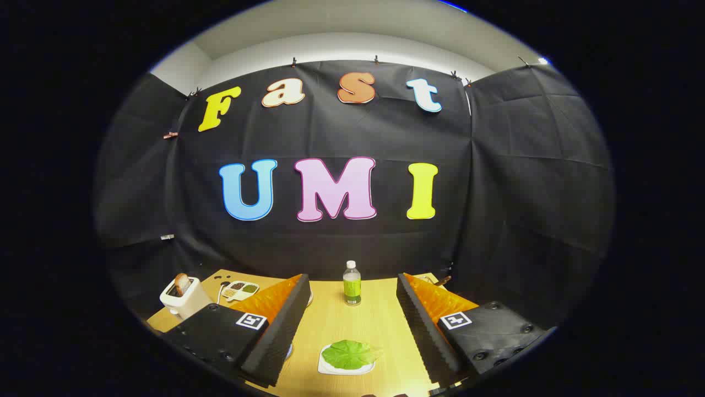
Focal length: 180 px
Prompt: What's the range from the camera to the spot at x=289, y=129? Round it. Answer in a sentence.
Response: The depth is 72 centimetres.

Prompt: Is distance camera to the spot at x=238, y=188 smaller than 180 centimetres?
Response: Yes

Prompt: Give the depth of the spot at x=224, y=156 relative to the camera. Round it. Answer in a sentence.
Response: I'd say 71 centimetres.

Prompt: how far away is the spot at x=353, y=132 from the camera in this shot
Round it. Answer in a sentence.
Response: That's 75 centimetres.

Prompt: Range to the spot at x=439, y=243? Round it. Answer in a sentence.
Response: That's 85 centimetres.

